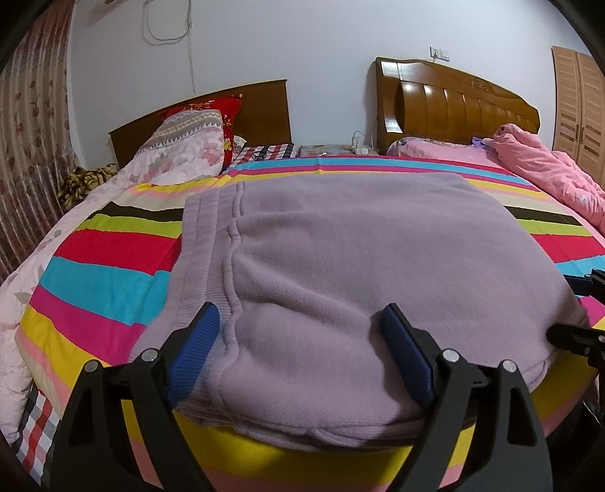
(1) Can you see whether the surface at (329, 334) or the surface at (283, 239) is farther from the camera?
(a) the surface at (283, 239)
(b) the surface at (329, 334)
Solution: a
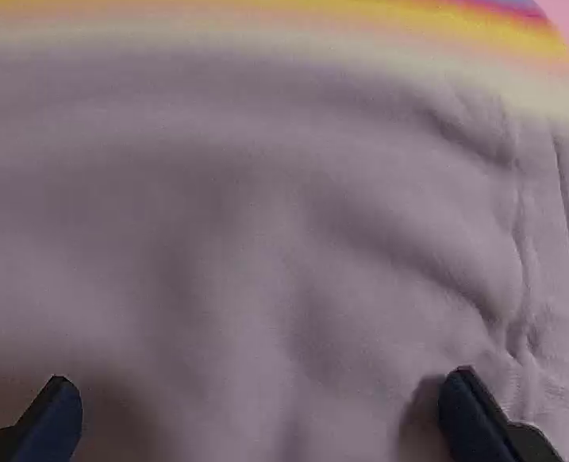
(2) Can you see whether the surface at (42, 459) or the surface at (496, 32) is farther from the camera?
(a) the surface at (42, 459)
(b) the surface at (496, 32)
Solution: b
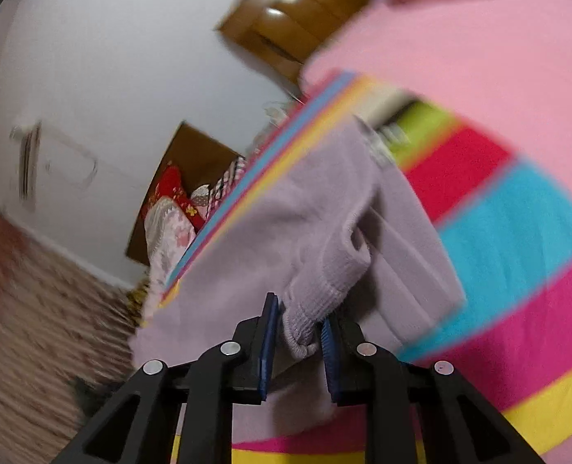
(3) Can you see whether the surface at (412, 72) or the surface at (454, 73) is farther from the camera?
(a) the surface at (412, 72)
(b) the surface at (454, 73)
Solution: a
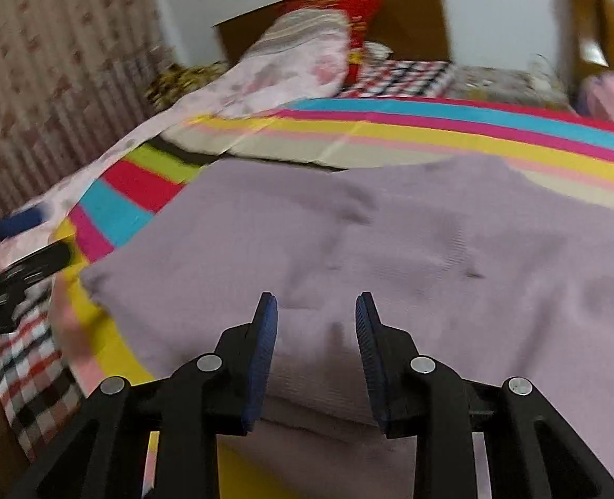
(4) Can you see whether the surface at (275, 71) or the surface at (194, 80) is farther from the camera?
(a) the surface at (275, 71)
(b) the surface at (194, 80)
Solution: b
